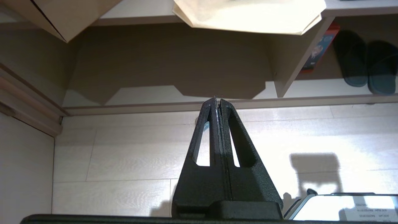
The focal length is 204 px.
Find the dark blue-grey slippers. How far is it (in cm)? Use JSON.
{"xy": [363, 67], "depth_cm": 75.9}
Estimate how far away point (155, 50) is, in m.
0.830
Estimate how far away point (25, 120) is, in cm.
64.5
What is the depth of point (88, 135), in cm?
76.4
